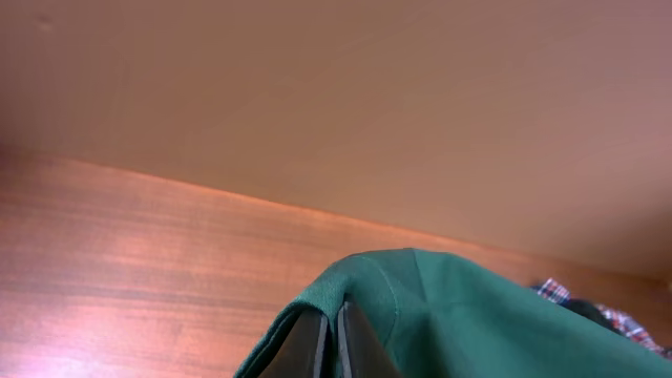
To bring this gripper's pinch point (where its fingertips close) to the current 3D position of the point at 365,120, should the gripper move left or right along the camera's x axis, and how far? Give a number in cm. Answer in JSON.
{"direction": "right", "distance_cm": 5.0}

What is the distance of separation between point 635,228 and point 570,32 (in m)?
0.52

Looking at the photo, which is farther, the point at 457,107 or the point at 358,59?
the point at 457,107

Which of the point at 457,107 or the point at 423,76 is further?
the point at 457,107

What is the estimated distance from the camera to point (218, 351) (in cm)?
47.7

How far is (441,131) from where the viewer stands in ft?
1.89

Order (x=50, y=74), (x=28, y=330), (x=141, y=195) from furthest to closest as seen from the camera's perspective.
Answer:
(x=141, y=195)
(x=50, y=74)
(x=28, y=330)

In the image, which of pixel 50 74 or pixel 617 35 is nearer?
pixel 617 35

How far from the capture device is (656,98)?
1.695ft

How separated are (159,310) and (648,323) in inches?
38.92

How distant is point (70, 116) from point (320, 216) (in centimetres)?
48.0

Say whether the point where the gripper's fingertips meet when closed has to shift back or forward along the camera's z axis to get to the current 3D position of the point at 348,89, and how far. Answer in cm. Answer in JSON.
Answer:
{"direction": "forward", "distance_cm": 43.3}

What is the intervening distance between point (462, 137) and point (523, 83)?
12.0 centimetres

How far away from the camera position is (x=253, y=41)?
482mm

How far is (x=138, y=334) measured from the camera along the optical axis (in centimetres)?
46.3

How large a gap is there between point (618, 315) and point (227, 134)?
813 mm

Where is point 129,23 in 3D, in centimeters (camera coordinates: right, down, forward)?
(-28.8, -23.2, 47.0)

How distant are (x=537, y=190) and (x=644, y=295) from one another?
0.46 m

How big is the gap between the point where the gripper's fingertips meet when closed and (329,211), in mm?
629

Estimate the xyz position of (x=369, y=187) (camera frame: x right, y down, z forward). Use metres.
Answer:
(0.064, -0.005, 0.671)

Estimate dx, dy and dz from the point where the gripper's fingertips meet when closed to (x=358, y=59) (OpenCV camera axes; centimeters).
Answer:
(3.3, -22.4, 39.9)

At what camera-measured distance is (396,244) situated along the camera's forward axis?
2.345 ft

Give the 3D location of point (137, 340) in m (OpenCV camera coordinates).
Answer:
(-0.271, 0.205, 0.458)

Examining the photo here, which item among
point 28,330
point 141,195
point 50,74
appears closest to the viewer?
point 28,330

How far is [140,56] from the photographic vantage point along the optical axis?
1.645 feet

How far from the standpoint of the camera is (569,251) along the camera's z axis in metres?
0.80

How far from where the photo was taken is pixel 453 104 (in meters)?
0.54
